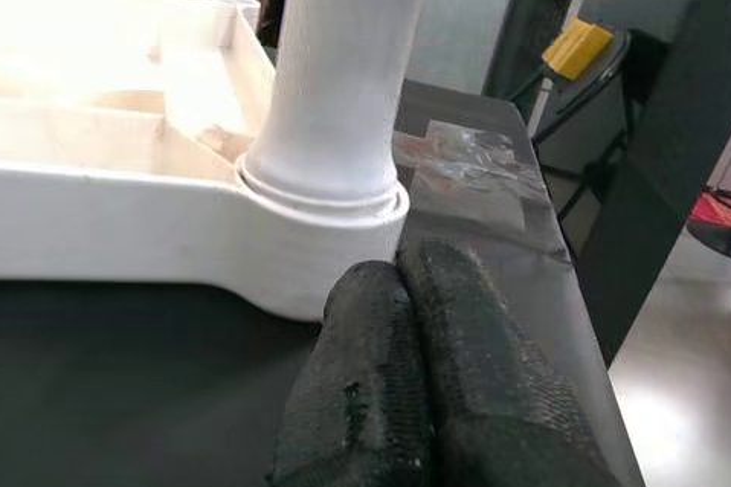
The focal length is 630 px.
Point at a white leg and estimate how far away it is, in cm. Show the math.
Location: (319, 159)
Endpoints: (283, 28), (408, 54)
Span in the image = √((408 - 283)² + (54 - 28)²) = 128 px
Actual span ≈ 4.0 cm
Distance = focal length × actual span / span in the image = 630 × 4.0 / 128 = 19.7 cm
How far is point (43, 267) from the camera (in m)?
0.196
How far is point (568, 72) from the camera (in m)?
1.259
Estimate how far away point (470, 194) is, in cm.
36.5
